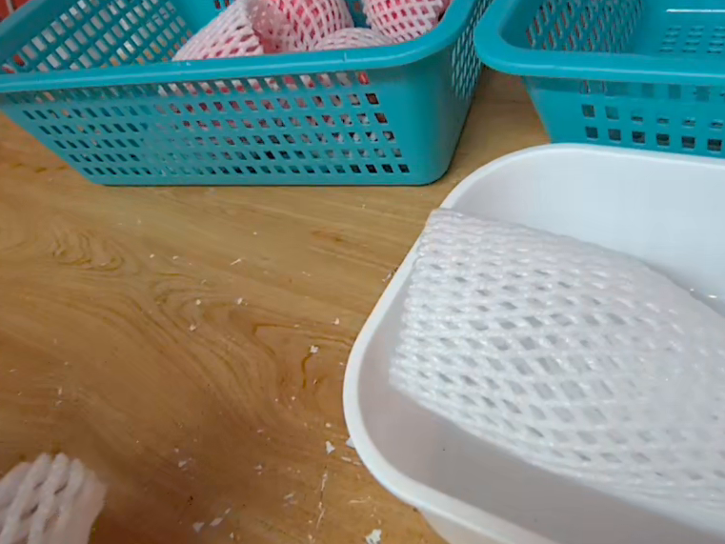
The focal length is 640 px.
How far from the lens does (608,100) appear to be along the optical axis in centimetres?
25.9

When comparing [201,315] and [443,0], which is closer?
[201,315]

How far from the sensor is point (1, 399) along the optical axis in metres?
0.382

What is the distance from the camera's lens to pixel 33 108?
1.413 feet

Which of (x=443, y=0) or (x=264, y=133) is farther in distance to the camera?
(x=443, y=0)

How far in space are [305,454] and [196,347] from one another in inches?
3.96

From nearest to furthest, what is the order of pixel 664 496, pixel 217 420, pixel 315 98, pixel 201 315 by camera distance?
pixel 664 496, pixel 217 420, pixel 315 98, pixel 201 315

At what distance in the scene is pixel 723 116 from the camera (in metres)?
0.239

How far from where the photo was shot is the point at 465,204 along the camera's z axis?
27.9 cm

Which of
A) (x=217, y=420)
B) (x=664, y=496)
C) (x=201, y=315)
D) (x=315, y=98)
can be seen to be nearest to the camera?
(x=664, y=496)

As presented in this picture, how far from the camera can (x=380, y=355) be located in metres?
0.241

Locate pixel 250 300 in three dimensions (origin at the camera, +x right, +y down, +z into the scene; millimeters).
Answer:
(-61, 14, 374)

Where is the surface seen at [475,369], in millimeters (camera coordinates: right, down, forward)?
(41, 32, 226)

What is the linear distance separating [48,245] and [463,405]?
0.357m

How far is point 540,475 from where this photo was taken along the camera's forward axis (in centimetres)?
25.0

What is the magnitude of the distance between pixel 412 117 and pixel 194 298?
0.161 metres

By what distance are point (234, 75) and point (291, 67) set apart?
34mm

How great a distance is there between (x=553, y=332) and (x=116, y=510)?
0.211 meters

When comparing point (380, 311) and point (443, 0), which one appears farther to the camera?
point (443, 0)

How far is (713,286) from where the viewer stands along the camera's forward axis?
0.269 m

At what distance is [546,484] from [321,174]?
231mm

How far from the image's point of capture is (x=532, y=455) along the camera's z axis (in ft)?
0.746

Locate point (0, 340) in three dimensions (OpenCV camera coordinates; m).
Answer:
(-0.214, 0.038, 0.418)
